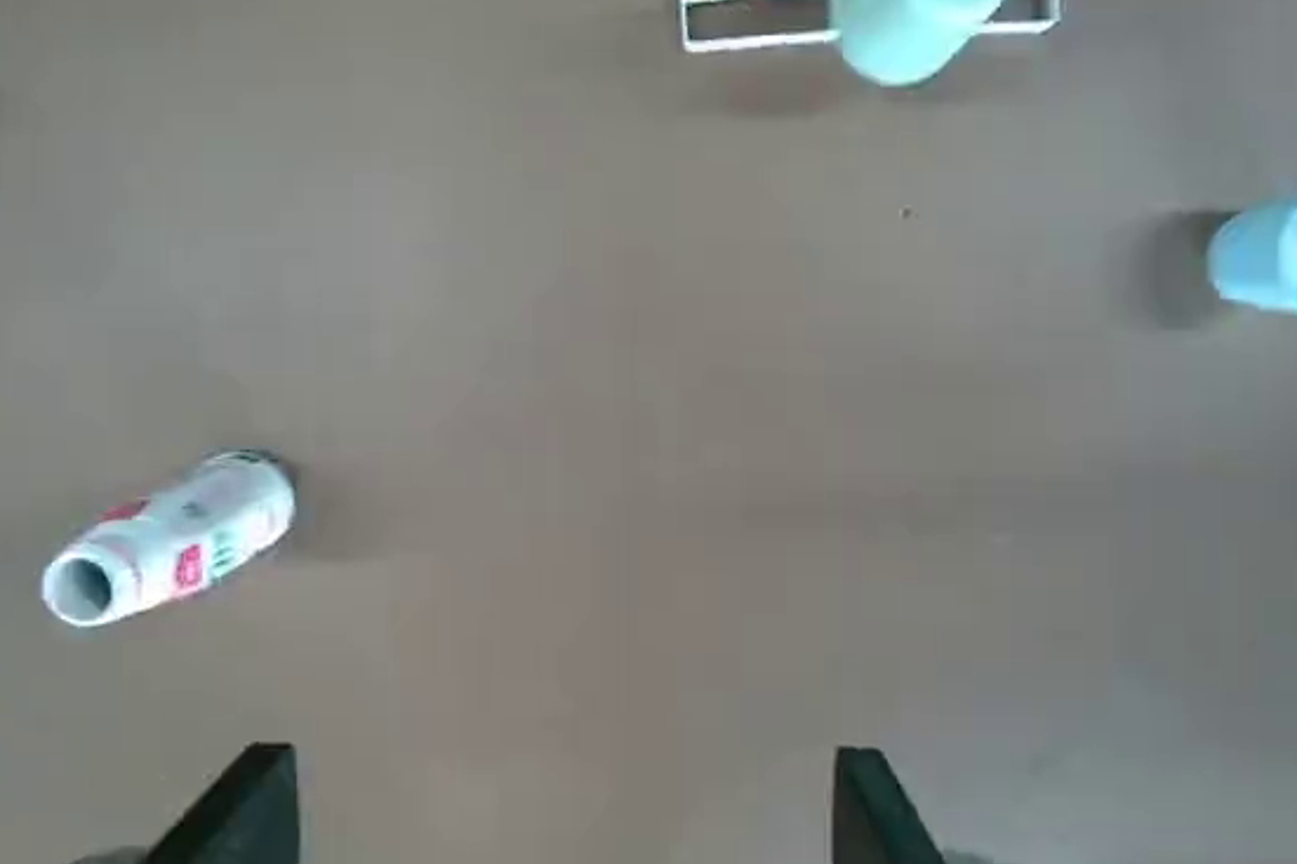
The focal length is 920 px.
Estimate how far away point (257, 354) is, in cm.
59.3
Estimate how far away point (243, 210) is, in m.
0.577
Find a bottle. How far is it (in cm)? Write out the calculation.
Position in the image: (163, 545)
Endpoints: (144, 497), (193, 591)
Apparent size = sqrt((193 - 144)**2 + (591 - 497)**2) = 106 px
Actual size ~ 5.6 cm
Distance from the camera = focal length * actual size / apparent size = 920 * 5.6 / 106 = 48.6 cm
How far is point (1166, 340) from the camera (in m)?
0.598
